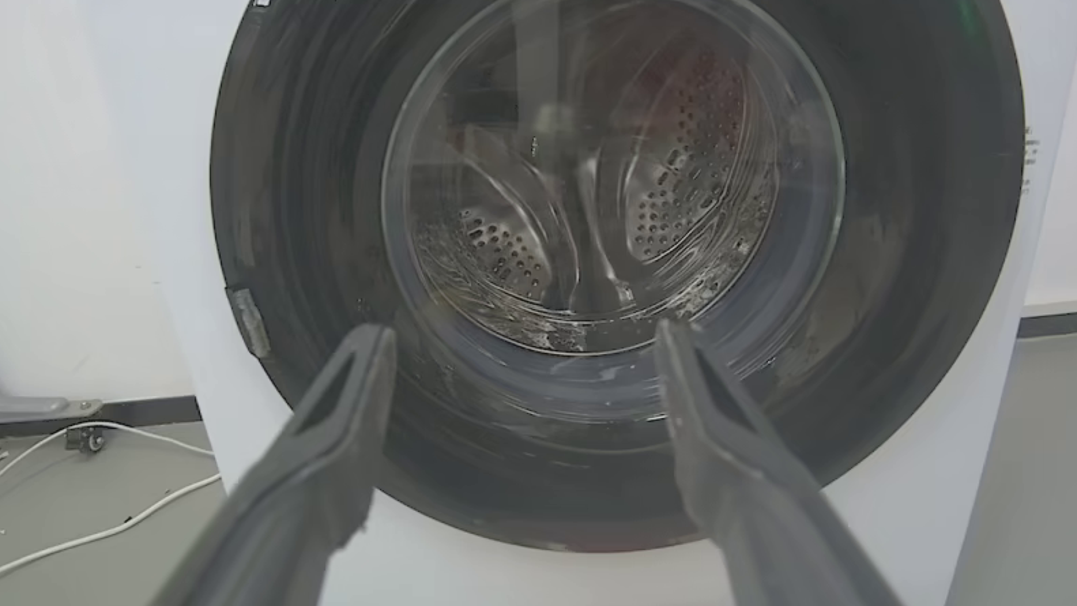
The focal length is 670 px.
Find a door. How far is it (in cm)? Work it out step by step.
Location: (312, 199)
Edge pixels: (211, 191), (1019, 191)
Size in pixels = 1019 - 211 = 808 px
Physical size ~ 48.6 cm
Depth = focal length * physical size / size in pixels = 670 * 48.6 / 808 = 40.3 cm
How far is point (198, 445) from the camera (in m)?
1.10
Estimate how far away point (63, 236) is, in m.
1.02
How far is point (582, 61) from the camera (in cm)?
42.8
